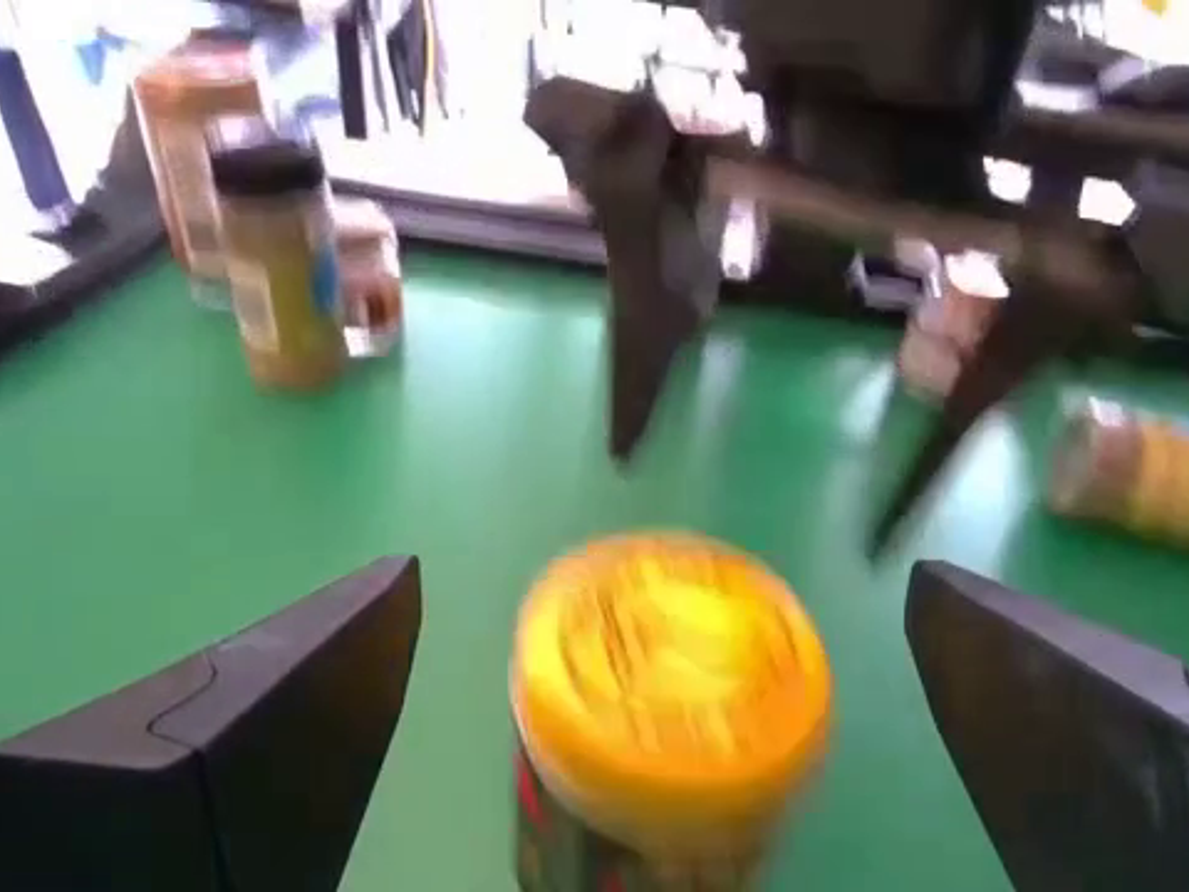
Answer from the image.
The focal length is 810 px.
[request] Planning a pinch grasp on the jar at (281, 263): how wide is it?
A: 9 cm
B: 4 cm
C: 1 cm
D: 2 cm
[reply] B
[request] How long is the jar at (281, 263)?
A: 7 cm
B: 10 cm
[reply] B
